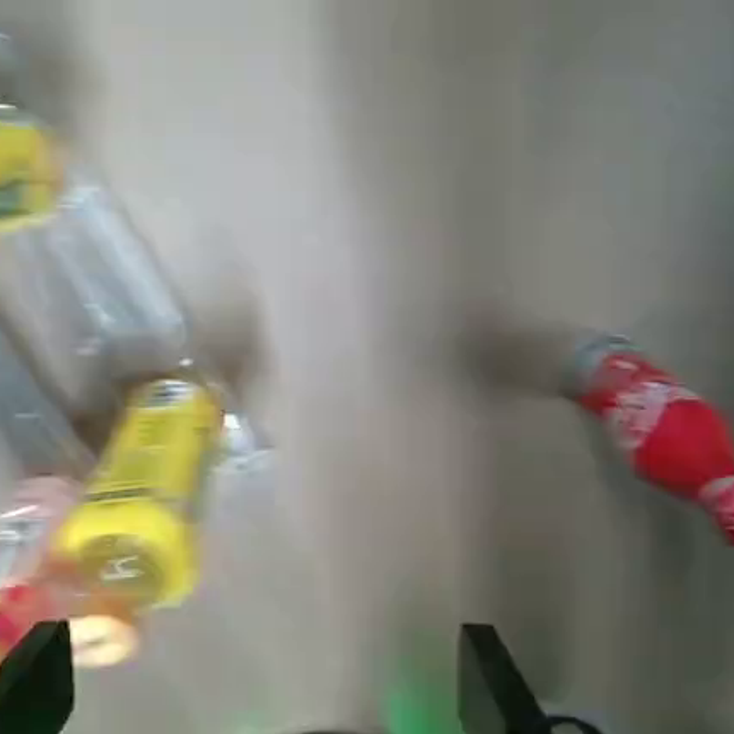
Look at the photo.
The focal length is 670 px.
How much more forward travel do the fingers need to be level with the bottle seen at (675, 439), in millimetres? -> 181
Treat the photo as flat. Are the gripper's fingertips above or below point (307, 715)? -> above
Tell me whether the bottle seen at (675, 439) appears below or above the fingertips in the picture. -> above
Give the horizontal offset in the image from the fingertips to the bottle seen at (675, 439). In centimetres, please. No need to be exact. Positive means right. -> +19
